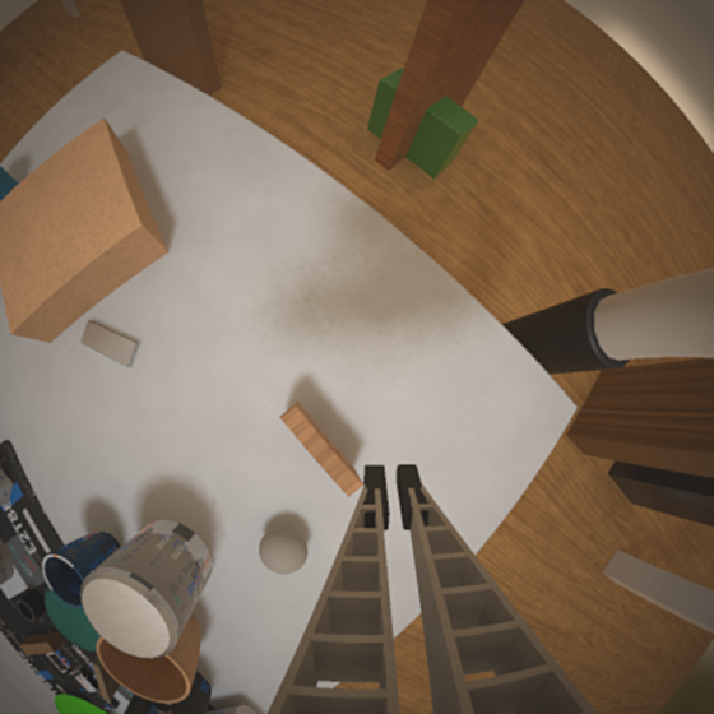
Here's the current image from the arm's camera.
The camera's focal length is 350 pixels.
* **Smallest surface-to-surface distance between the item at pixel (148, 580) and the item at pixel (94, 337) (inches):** 5 inches
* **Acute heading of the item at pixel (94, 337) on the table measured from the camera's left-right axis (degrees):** 20 deg
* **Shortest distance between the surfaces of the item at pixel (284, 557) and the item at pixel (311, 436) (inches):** 2 inches
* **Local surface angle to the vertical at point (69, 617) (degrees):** 90 deg
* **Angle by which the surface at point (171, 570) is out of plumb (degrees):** 0 deg
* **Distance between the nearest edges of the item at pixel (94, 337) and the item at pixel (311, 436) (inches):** 6 inches
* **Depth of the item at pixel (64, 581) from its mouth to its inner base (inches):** 3 inches
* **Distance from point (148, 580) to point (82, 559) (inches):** 4 inches
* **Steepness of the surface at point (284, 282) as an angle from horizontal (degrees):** 0 deg
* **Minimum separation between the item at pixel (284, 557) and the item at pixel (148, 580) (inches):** 2 inches
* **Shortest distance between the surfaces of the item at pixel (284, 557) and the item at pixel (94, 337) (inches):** 7 inches
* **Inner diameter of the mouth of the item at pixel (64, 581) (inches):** 2 inches
